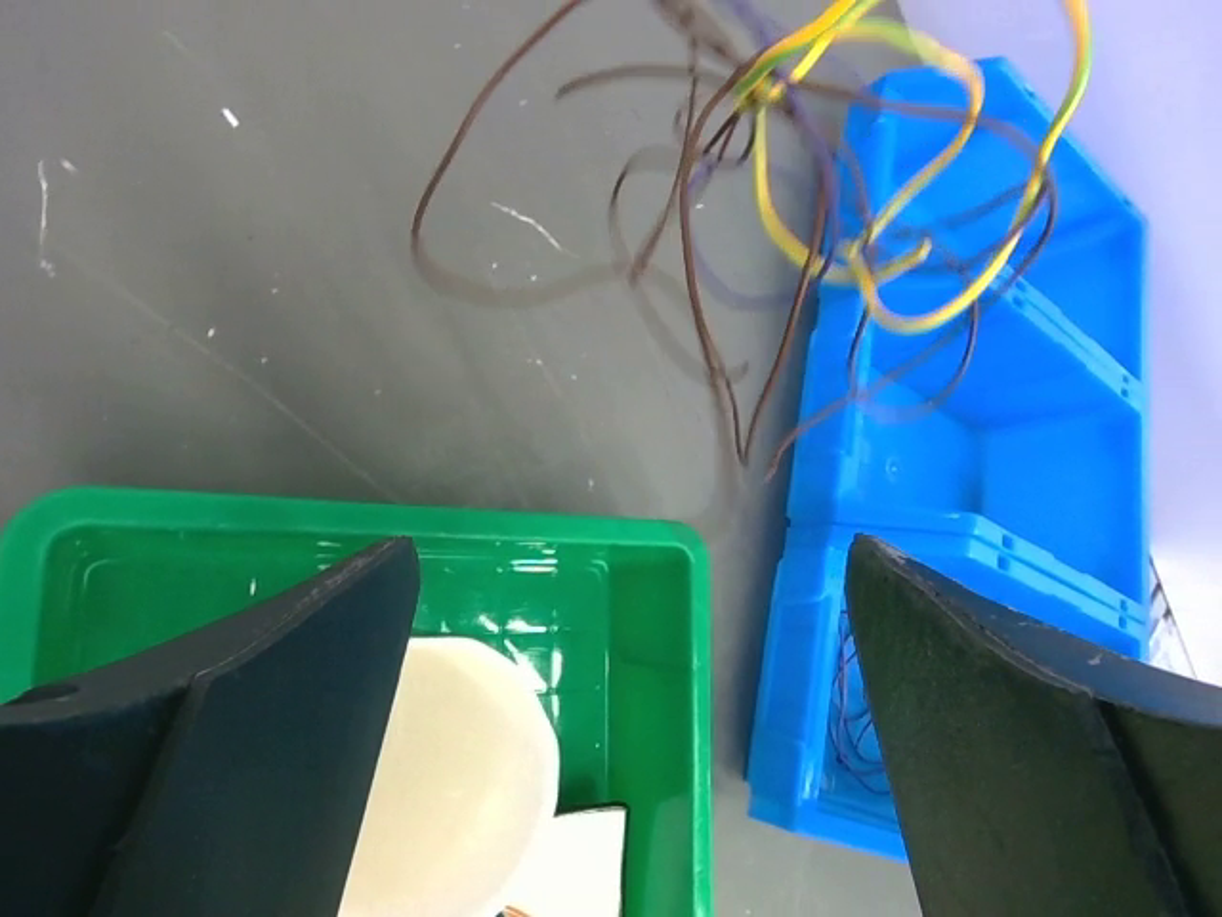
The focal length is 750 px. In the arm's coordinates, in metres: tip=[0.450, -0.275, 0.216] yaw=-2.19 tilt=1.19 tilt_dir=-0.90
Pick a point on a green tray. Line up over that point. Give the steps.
Green tray: at (596, 602)
Spot straight below the gripper: (366, 595)
Offset right in the image ≈ 0.112 m
Offset up in the image ≈ 0.000 m
Image right, in the arm's axes = (cos(yaw), sin(yaw)) = (cos(-2.19), sin(-2.19)) = (-0.580, -0.814)
Image up, in the arm's axes = (-sin(yaw), cos(yaw)) = (0.814, -0.580)
Move = offset right × image right + offset up × image up = 0.112 × (-0.580, -0.814) + 0.000 × (0.814, -0.580) = (-0.065, -0.091) m
Target = tip + move = (0.450, -0.275) + (-0.065, -0.091) = (0.385, -0.366) m
Distance to move = √((-0.065)² + (-0.091)²) = 0.112 m
Lined up to begin with (within 0.02 m)? 0.112 ≥ 0.02, so no
